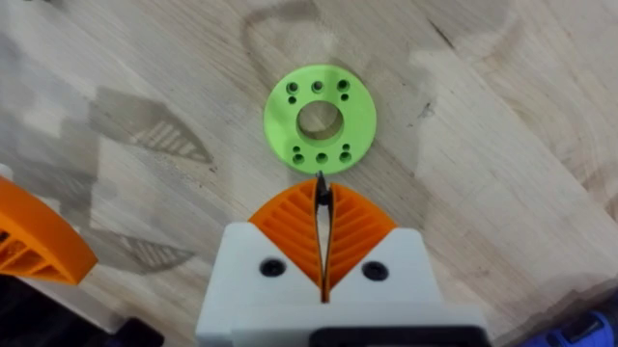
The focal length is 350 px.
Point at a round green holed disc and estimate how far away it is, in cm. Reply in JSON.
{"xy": [323, 82], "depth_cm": 26.4}
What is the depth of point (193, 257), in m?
0.354
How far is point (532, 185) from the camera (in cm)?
31.4
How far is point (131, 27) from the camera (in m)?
0.272
